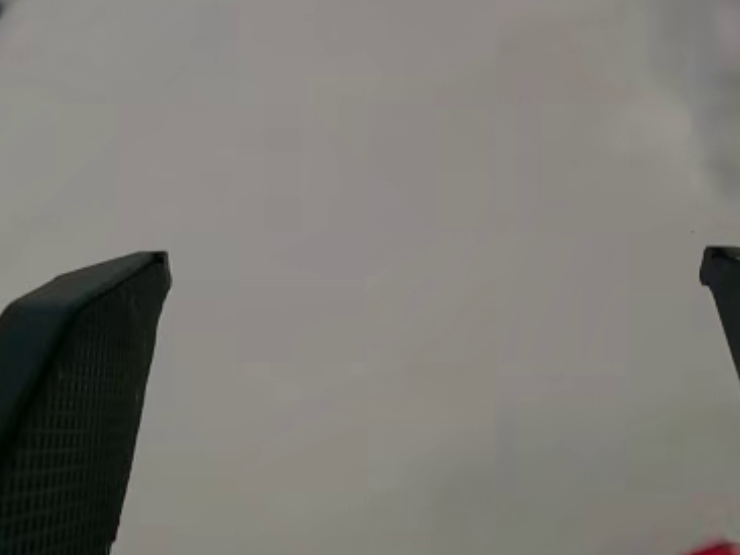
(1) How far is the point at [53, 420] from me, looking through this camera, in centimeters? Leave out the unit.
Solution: 6.8
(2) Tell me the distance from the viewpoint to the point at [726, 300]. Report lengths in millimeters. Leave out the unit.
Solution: 101
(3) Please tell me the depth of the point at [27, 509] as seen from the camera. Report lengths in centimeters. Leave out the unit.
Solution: 6.4
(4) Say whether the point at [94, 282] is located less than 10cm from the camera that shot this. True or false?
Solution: True
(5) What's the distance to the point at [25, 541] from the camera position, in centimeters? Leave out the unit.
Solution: 6.4
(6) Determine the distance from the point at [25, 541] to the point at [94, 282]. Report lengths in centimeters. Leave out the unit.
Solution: 2.9
